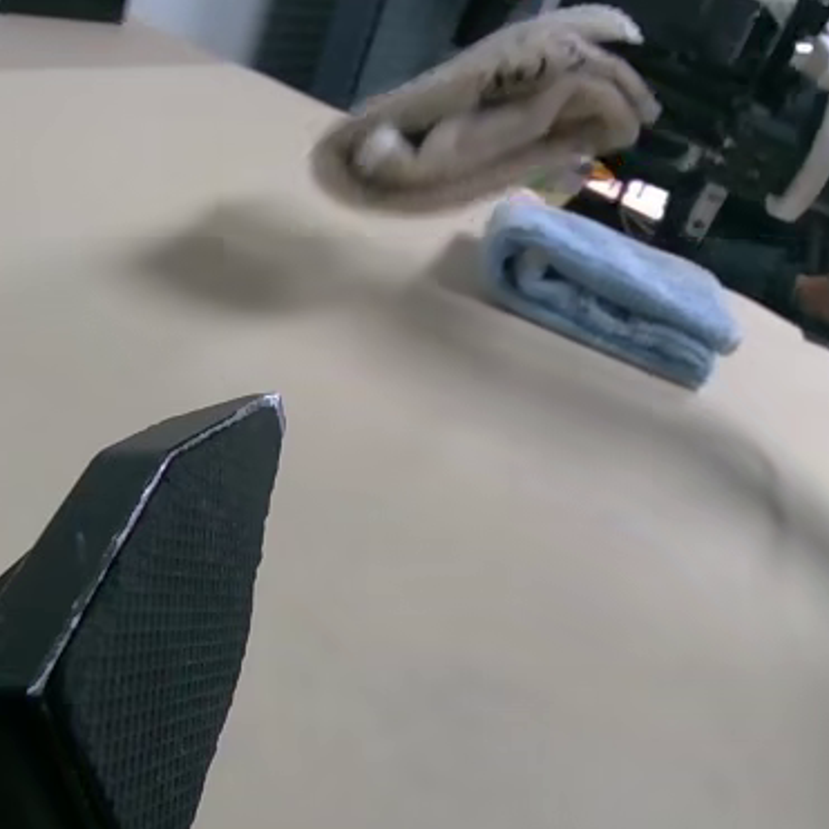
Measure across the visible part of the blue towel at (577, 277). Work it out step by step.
Physical span: about 15.7 cm
Edge pixels: (485, 238), (736, 345)
Apparent span = sqrt((736 - 485)^2 + (345 - 238)^2) = 273 px
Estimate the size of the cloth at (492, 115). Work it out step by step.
Physical span: about 13.5 cm
Edge pixels: (319, 181), (628, 64)
Apparent span = sqrt((628 - 319)^2 + (181 - 64)^2) = 330 px
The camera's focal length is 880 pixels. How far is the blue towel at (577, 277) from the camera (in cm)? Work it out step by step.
Depth = focal length * physical span / apparent span = 880 * 15.7 / 273 = 50.6 cm
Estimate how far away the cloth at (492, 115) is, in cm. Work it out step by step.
Depth = focal length * physical span / apparent span = 880 * 13.5 / 330 = 36.0 cm
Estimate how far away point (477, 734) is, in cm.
21.2
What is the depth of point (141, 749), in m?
0.066
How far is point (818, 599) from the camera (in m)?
0.341
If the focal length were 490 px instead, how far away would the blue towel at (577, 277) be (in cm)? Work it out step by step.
Depth = focal length * physical span / apparent span = 490 * 15.7 / 273 = 28.2 cm
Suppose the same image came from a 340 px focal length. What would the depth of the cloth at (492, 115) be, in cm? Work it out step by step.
Depth = focal length * physical span / apparent span = 340 * 13.5 / 330 = 13.9 cm
